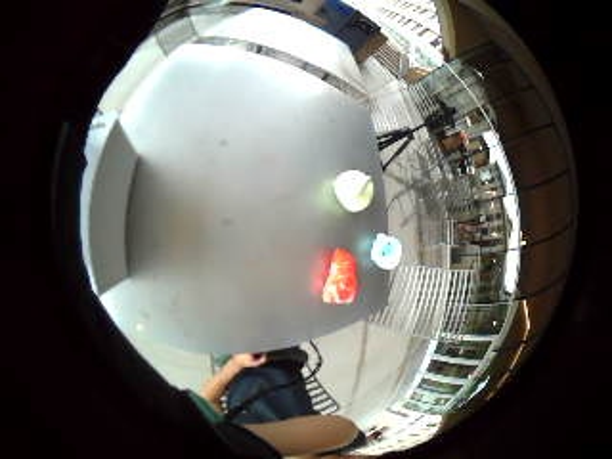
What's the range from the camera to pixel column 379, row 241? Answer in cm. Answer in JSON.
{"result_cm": 50.1}

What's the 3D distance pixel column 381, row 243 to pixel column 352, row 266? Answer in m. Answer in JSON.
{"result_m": 0.183}

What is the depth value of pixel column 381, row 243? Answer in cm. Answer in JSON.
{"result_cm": 49.1}

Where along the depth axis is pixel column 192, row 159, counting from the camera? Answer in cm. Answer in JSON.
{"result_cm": 26.4}

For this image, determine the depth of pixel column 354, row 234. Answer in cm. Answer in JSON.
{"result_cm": 49.1}

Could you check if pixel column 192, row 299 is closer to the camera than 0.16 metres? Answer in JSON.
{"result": false}

